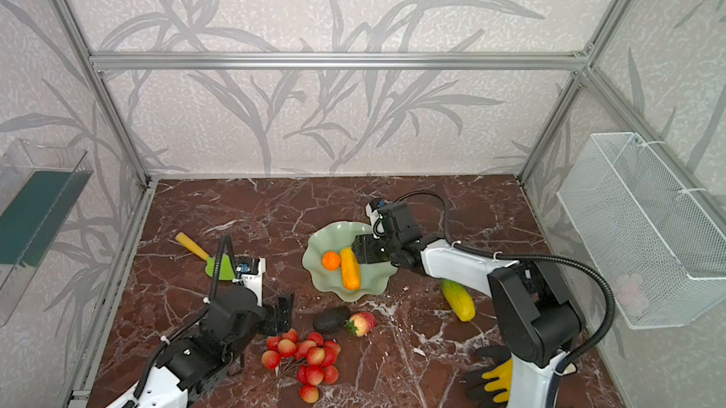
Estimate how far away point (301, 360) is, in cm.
83.8
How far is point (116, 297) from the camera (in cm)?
100.0
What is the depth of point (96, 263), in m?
1.033
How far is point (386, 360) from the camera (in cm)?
88.4
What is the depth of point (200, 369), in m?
0.564
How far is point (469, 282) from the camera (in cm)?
63.7
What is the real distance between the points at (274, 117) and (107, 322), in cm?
67.4
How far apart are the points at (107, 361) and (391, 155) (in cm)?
92.3
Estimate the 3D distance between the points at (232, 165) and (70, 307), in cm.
57.8
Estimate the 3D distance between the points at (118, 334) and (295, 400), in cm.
43.5
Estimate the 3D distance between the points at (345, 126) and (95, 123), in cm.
66.1
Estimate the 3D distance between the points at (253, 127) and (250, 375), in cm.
65.7
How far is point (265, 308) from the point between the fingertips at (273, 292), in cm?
10.9
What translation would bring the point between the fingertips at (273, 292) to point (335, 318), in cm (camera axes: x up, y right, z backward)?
-7.6, 13.0, -8.5
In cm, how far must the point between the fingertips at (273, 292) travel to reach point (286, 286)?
18.5
